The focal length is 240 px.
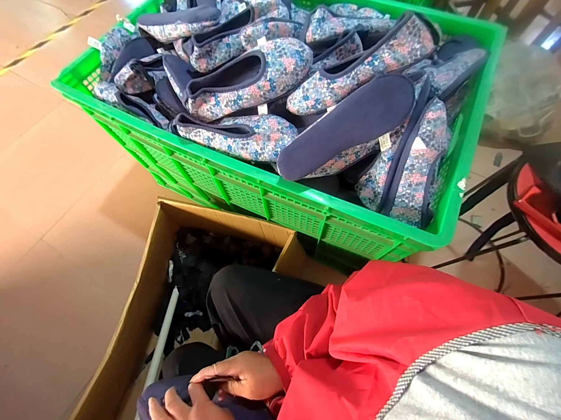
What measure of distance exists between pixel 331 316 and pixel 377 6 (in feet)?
2.858

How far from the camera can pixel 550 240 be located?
456 mm

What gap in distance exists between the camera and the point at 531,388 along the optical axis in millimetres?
168

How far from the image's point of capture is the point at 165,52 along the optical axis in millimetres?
750

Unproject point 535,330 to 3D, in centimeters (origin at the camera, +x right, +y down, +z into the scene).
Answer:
(19.6, 9.3, 18.8)

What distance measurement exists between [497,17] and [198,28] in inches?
59.82

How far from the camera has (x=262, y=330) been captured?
1.744ft

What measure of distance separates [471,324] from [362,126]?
0.323m

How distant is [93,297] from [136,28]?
3.154ft

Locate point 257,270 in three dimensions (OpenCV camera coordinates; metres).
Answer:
(-0.054, 0.144, 0.579)

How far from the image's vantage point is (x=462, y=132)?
54.1 cm

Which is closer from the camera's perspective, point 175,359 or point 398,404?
point 398,404

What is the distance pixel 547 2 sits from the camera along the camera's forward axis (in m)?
1.340

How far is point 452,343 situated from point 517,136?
128.9cm

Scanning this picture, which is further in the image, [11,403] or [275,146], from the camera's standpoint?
[11,403]

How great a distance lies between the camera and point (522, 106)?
102.4 cm

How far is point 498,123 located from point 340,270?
0.930 metres

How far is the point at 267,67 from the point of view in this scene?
1.507ft

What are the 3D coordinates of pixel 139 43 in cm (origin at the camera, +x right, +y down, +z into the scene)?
(-42.9, -50.7, 74.1)

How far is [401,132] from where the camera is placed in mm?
460

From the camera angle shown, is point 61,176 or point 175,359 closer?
point 175,359

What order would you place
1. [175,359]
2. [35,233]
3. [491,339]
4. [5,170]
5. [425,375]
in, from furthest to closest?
[5,170]
[35,233]
[175,359]
[425,375]
[491,339]

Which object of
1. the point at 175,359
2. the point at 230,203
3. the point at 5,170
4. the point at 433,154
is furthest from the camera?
the point at 5,170
